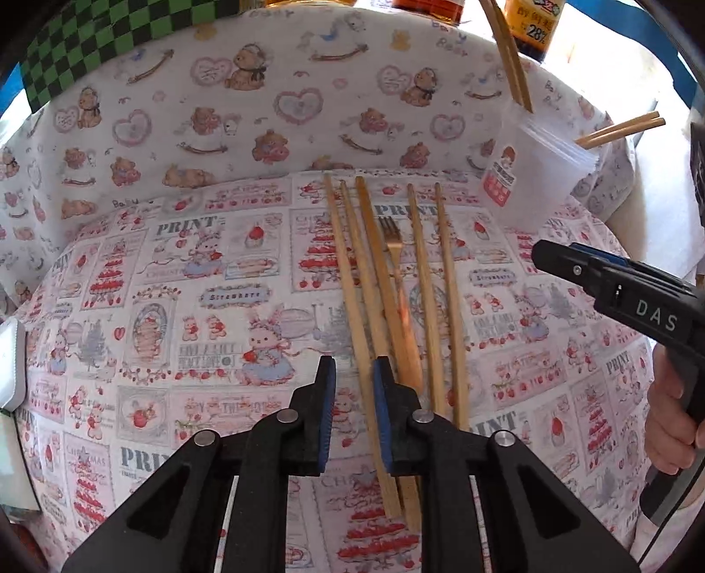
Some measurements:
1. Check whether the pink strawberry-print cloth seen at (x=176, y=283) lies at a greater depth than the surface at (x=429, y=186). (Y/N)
N
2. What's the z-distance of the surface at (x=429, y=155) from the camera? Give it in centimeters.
The depth is 23.0 centimeters.
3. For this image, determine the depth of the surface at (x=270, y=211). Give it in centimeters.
About 18.9 centimeters from the camera.
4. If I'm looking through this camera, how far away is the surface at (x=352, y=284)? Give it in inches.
Looks like 6.3 inches.
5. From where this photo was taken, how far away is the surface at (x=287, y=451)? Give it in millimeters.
65 millimeters or so.
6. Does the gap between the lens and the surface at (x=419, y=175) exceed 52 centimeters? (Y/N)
N
